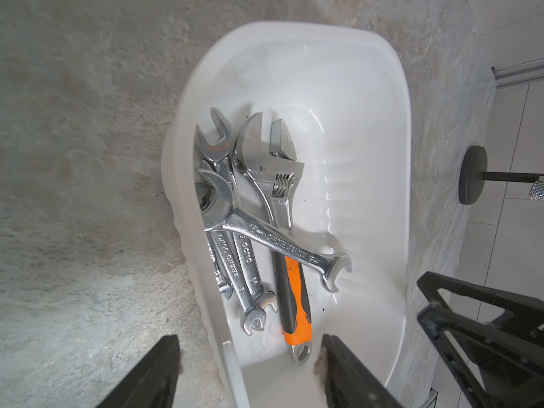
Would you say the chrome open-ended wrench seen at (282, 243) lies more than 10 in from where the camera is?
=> no
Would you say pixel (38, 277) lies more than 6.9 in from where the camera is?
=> no
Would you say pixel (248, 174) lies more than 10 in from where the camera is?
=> no
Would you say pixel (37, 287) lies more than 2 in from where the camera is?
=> yes
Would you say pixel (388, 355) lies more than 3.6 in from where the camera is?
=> yes
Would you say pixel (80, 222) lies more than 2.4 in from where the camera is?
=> yes
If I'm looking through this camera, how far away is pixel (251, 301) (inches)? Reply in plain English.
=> Roughly 6.4 in.
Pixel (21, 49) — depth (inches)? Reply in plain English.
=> Somewhere near 3.2 in.
